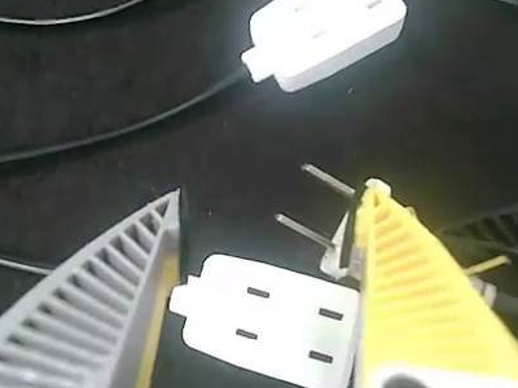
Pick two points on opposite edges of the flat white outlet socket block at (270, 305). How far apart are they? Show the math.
Physical span ≈ 2.9 cm
Edges: (250, 370), (282, 268)
Span in pixels = √((282 − 250)² + (370 − 268)²) = 107 px
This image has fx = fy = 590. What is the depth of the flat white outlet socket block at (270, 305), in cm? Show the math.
Distance from the camera = focal length × physical span / span in pixels = 590 × 2.9 / 107 = 16.0 cm
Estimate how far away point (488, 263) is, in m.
0.135
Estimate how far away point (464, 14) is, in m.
0.223
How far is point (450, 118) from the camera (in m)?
0.209
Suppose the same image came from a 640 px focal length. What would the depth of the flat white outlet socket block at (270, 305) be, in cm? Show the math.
Distance from the camera = focal length × physical span / span in pixels = 640 × 2.9 / 107 = 17.3 cm
